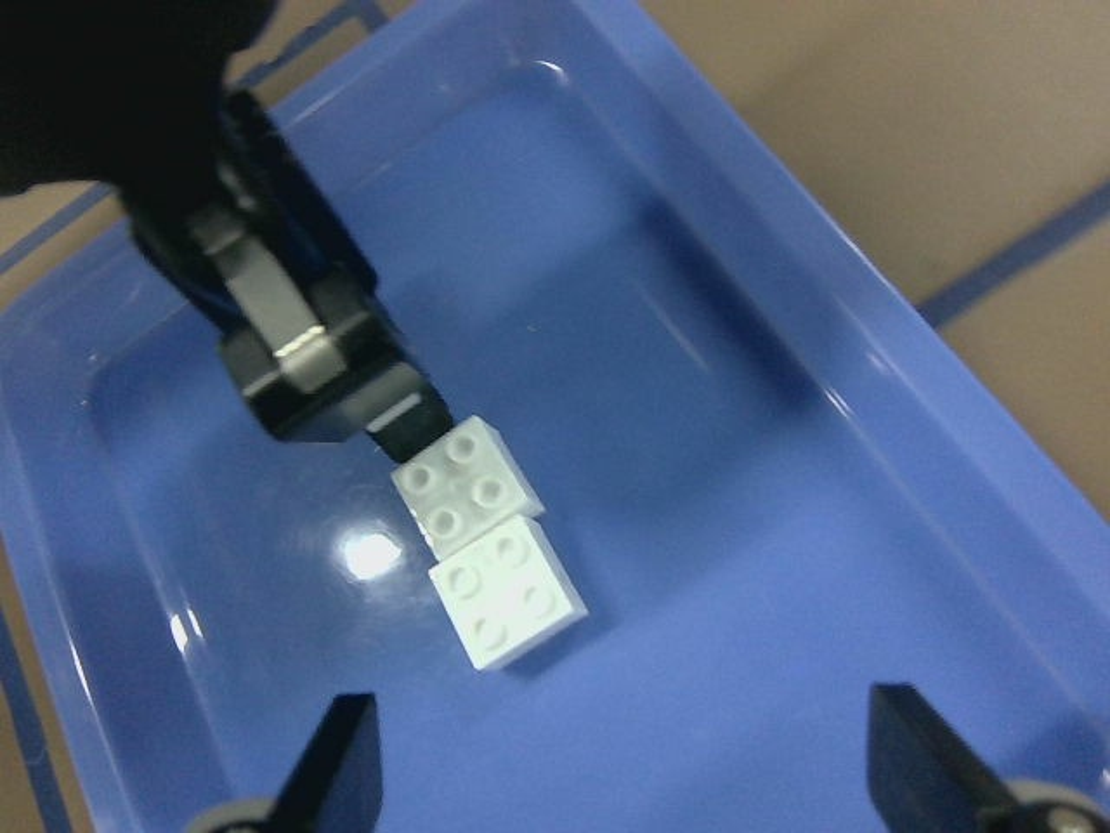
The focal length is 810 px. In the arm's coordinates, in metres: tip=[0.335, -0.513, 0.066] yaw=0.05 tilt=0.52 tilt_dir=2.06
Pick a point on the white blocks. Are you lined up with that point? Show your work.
White blocks: pixel (486, 542)
Spot straight below the gripper: (663, 708)
Error right in the image ≈ -0.044 m
Error up in the image ≈ 0.045 m
Image right, in the arm's axes = (cos(yaw), sin(yaw)) = (cos(0.05), sin(0.05)) = (0.999, 0.050)
Image up, in the arm's axes = (-sin(yaw), cos(yaw)) = (-0.050, 0.999)
Move = error right * image right + error up * image up = -0.044 * (0.999, 0.050) + 0.045 * (-0.050, 0.999) = (-0.046, 0.043) m
New position = tip + move = (0.335, -0.513) + (-0.046, 0.043) = (0.289, -0.470) m
Length of the move = sqrt((-0.046)^2 + 0.043^2) = 0.063 m
Lined up (within 0.02 m)? 0.063 >= 0.02, so no
